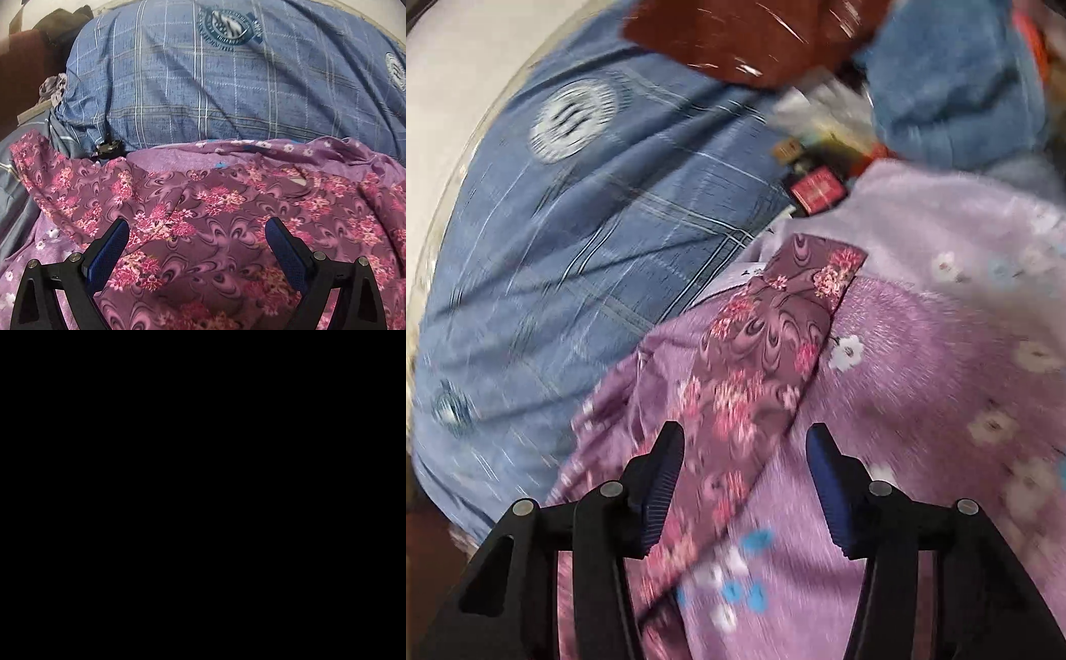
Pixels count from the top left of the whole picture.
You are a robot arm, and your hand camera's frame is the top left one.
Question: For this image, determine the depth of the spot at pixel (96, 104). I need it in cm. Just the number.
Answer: 37.8

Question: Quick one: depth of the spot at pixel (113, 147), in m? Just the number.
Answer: 0.392

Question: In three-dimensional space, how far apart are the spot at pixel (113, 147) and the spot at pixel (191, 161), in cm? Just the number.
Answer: 20.0

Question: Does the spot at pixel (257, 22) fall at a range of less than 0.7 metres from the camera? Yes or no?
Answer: Yes.

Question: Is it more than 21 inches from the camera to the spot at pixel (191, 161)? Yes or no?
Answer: No.

